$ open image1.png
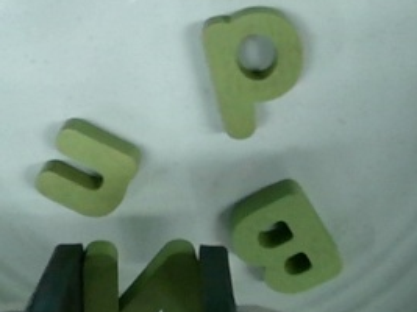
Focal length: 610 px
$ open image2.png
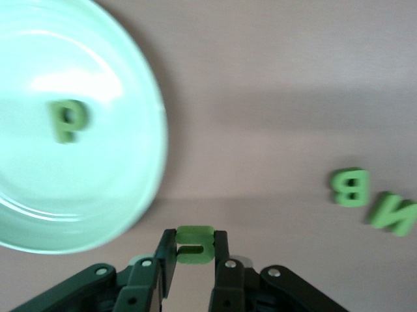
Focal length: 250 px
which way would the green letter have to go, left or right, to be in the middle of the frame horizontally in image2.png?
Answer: Left.
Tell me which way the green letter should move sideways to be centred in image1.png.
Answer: Left.
